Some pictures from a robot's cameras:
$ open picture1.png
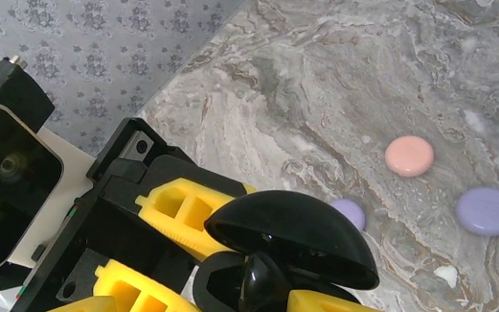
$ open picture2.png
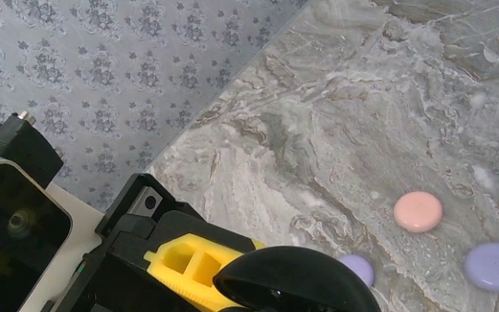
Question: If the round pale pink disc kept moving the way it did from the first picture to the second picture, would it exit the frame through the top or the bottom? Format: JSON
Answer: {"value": "the bottom"}

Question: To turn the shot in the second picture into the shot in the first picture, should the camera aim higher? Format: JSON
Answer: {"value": "no"}

